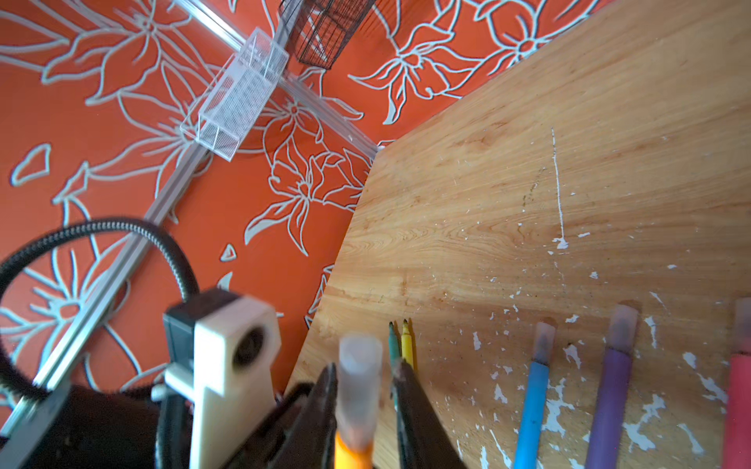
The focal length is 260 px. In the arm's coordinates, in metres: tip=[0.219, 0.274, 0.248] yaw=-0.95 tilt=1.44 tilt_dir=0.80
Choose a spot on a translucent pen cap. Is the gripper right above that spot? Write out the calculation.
Translucent pen cap: pixel (624, 318)
Spot straight below the gripper: (364, 377)
Gap right in the picture ~ 0.056 m
Gap up in the picture ~ 0.078 m
Picture right, in the arm's axes = (cos(yaw), sin(yaw)) = (cos(-0.95), sin(-0.95)) = (0.582, -0.813)
Picture up, in the arm's axes = (-sin(yaw), cos(yaw)) = (0.813, 0.582)
Move = gap right * picture right + gap up * picture up = 0.056 * (0.582, -0.813) + 0.078 * (0.813, 0.582) = (0.096, 0.000) m
New position = tip + move = (0.219, 0.274) + (0.096, 0.000) = (0.315, 0.274) m
Length of the move = sqrt(0.096**2 + 0.000**2) = 0.096 m
Lined up (within 0.02 m)? 0.096 >= 0.02, so no
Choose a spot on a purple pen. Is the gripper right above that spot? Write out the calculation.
Purple pen: pixel (616, 364)
Spot straight below the gripper: (364, 377)
Gap right in the picture ~ 0.032 m
Gap up in the picture ~ 0.052 m
Picture right, in the arm's axes = (cos(yaw), sin(yaw)) = (cos(-0.95), sin(-0.95)) = (0.582, -0.813)
Picture up, in the arm's axes = (-sin(yaw), cos(yaw)) = (0.813, 0.582)
Move = gap right * picture right + gap up * picture up = 0.032 * (0.582, -0.813) + 0.052 * (0.813, 0.582) = (0.061, 0.004) m
New position = tip + move = (0.219, 0.274) + (0.061, 0.004) = (0.280, 0.278) m
Length of the move = sqrt(0.061**2 + 0.004**2) = 0.061 m
Lined up (within 0.02 m)? 0.061 >= 0.02, so no
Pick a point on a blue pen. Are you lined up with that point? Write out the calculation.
Blue pen: pixel (538, 393)
Spot straight below the gripper: (364, 377)
Gap right in the picture ~ -0.032 m (as if seen from straight overhead; perspective puts the point's pixel right of the landing spot)
Gap up in the picture ~ 0.051 m (as if seen from straight overhead; perspective puts the point's pixel below the landing spot)
Picture right, in the arm's axes = (cos(yaw), sin(yaw)) = (cos(-0.95), sin(-0.95)) = (0.582, -0.813)
Picture up, in the arm's axes = (-sin(yaw), cos(yaw)) = (0.813, 0.582)
Move = gap right * picture right + gap up * picture up = -0.032 * (0.582, -0.813) + 0.051 * (0.813, 0.582) = (0.023, 0.056) m
New position = tip + move = (0.219, 0.274) + (0.023, 0.056) = (0.242, 0.330) m
Length of the move = sqrt(0.023**2 + 0.056**2) = 0.061 m
Lined up (within 0.02 m)? 0.061 >= 0.02, so no
